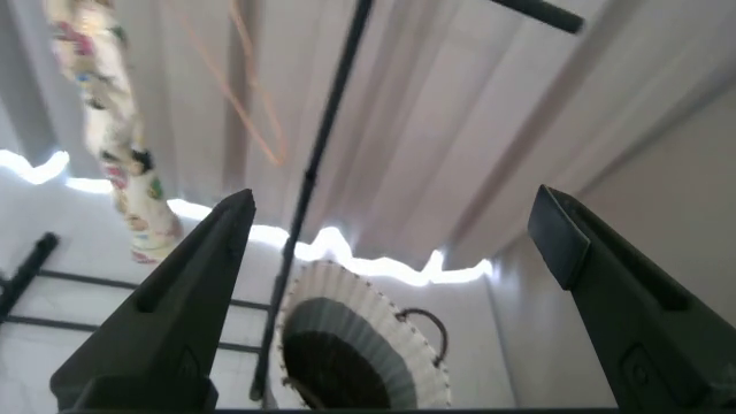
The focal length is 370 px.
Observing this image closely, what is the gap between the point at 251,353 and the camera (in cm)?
111.6

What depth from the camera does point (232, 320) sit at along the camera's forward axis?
115.9cm

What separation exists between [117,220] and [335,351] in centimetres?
83.4

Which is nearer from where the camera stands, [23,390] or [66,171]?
[23,390]

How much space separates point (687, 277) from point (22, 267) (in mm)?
1766

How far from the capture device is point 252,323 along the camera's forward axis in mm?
1172

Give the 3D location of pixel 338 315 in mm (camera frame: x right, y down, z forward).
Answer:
(-70, 293, 1009)

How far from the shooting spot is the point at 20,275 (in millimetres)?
1012

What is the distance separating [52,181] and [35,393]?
2.162 ft

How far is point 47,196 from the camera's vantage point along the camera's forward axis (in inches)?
45.90

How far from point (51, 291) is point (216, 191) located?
0.544m

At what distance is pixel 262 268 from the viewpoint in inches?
50.19

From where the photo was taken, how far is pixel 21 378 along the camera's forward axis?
90.0 cm

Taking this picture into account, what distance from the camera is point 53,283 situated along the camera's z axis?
41.05 inches

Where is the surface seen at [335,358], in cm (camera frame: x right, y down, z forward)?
(-8.1, 41.7, 102.5)

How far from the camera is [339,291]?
0.963 meters

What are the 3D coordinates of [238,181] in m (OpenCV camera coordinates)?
(-0.431, -0.094, 1.266)

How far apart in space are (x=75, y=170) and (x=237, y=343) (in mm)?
802

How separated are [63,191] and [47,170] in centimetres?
9.6
